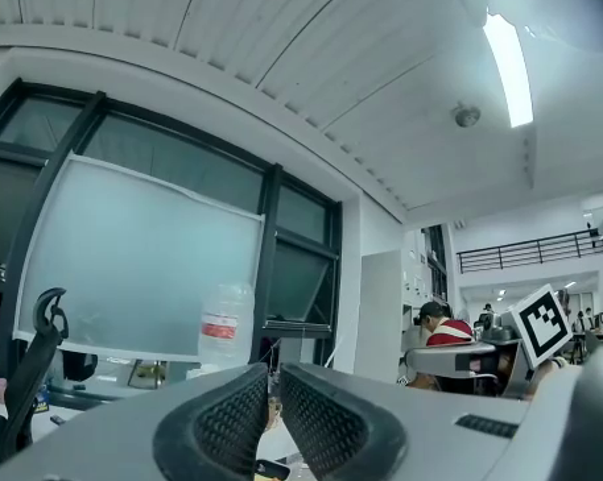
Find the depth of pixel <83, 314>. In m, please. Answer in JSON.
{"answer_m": 0.713}

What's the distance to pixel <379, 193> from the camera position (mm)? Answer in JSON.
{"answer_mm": 2577}

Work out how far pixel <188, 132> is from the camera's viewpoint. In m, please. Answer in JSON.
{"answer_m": 1.448}

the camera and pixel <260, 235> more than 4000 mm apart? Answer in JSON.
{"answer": false}

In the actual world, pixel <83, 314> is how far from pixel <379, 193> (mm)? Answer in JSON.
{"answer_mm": 3128}

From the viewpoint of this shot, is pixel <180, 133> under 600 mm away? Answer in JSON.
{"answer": false}

